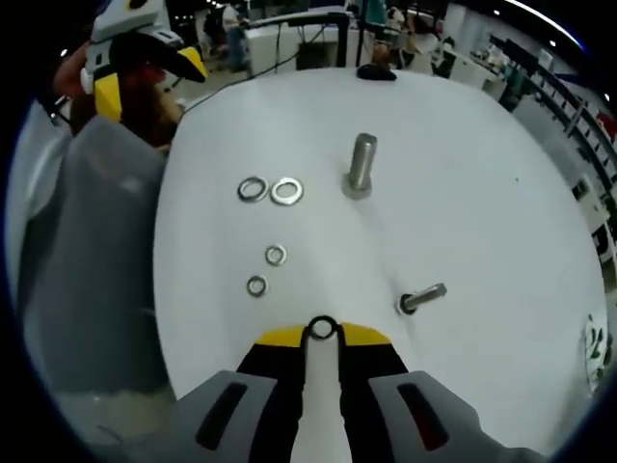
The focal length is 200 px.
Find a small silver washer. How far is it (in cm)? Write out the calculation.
Pixel: (290, 200)
Edge pixels: (270, 191), (303, 191)
Apparent size = 303 - 270 = 33 px
Physical size ≈ 3.5 cm
Depth = focal length · physical size / apparent size = 200 · 3.5 / 33 = 21.2 cm
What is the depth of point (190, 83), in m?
2.649
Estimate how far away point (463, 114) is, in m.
0.339
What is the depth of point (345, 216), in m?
0.198
